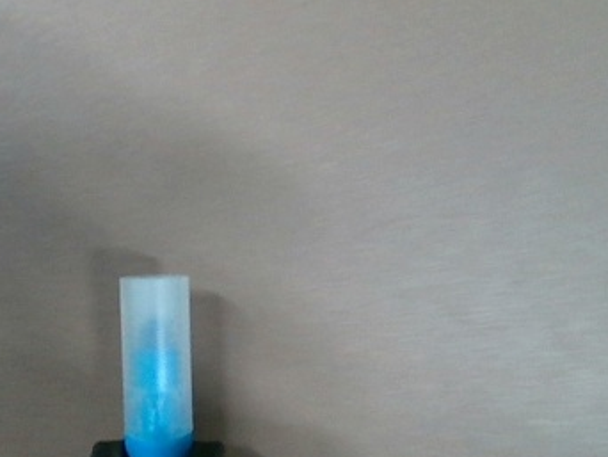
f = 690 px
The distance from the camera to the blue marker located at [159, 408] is 145 millimetres.
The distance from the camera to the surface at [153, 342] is 146 millimetres.
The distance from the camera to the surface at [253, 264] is 168 millimetres.
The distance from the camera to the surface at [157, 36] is 168 millimetres.
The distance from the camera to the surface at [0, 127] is 165 millimetres.
